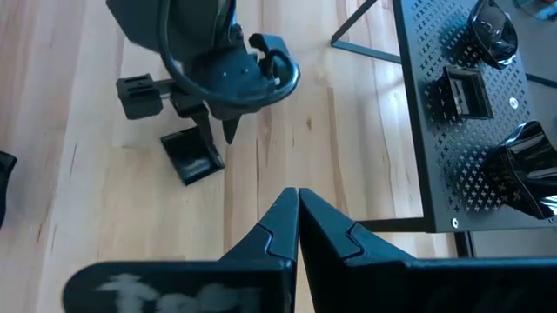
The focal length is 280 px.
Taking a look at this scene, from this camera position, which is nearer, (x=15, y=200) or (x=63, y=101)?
(x=15, y=200)

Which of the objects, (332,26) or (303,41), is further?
(332,26)

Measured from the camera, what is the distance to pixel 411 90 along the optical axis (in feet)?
1.028

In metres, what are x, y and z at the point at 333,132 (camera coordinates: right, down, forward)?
(0.089, -0.035, 0.442)

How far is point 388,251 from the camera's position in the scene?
0.197ft

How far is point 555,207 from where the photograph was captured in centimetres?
28.6

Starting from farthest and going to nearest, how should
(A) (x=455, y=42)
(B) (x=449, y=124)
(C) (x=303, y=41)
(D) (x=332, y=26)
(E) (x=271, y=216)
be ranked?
(D) (x=332, y=26)
(C) (x=303, y=41)
(A) (x=455, y=42)
(B) (x=449, y=124)
(E) (x=271, y=216)

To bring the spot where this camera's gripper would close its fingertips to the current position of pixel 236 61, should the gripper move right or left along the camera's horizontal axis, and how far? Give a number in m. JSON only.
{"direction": "left", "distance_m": 0.044}

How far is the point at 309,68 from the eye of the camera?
1.491 feet

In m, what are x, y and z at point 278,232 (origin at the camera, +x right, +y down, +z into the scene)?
(0.001, 0.019, 0.070)

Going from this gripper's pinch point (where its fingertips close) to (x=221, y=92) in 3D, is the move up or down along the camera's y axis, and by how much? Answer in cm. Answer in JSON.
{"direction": "up", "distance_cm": 6.5}

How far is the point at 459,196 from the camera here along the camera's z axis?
0.974 ft

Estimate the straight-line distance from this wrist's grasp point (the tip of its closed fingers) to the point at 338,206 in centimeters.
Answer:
32.1

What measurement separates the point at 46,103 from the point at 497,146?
523 mm

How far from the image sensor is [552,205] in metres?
0.286

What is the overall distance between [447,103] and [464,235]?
0.281m

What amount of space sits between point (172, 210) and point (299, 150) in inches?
7.45

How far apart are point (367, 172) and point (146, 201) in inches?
12.59

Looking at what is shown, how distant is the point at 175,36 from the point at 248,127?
21.5 cm

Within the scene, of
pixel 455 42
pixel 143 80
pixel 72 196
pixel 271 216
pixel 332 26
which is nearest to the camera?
pixel 271 216

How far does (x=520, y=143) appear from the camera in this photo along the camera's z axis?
0.975ft

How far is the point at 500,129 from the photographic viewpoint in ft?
1.162

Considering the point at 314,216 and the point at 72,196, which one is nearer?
the point at 314,216

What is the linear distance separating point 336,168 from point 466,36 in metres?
0.246

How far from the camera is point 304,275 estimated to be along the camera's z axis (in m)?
0.371

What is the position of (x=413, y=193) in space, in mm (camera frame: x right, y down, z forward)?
(231, 64, 476)

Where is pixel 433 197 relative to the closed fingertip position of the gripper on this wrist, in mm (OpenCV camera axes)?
(147, 24, 172)
